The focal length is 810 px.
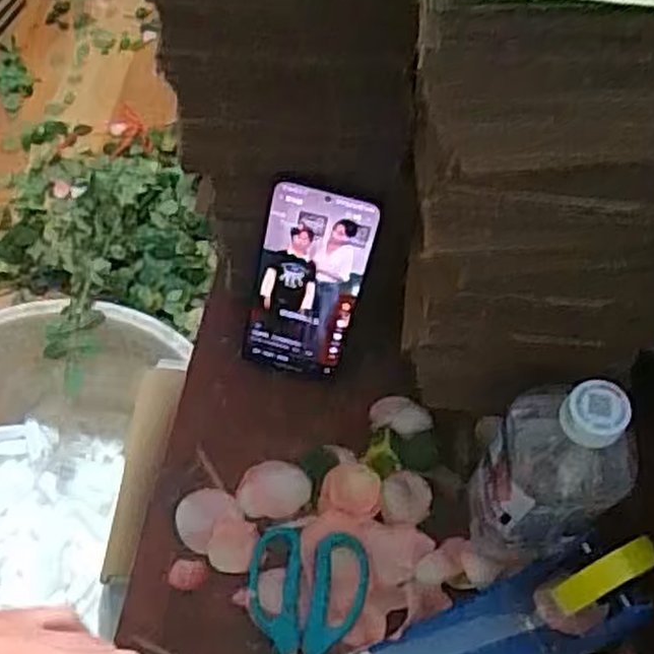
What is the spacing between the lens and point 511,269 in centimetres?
44.7

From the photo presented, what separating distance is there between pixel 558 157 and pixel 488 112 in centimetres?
4.0

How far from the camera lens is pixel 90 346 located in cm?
118.5

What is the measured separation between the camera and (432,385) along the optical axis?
23.00 inches

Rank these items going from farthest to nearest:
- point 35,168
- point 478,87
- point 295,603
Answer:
point 35,168, point 295,603, point 478,87

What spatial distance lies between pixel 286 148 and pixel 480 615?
1.048 feet

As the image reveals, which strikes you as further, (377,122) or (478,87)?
(377,122)

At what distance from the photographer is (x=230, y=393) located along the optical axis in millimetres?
630

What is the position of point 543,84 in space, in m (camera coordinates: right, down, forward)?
(0.089, -0.099, 0.346)

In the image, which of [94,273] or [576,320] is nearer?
[576,320]

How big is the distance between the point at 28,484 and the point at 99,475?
0.12m

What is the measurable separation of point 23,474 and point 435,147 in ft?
3.73

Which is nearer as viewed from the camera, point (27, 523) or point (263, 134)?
point (263, 134)

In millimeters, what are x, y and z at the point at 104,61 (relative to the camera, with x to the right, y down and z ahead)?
(-539, -641, 1959)

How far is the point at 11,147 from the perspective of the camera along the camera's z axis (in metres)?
1.78

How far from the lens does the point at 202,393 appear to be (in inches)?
25.11

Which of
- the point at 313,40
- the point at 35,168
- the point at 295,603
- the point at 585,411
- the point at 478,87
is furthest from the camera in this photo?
the point at 35,168

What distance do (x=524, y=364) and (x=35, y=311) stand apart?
2.801 ft

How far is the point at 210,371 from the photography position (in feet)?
2.10

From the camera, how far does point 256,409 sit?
62.4 cm

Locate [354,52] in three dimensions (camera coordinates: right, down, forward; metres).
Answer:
(0.015, -0.154, 0.465)

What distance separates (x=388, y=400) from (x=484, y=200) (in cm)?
24.9

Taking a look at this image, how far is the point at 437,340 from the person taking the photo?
20.42 inches
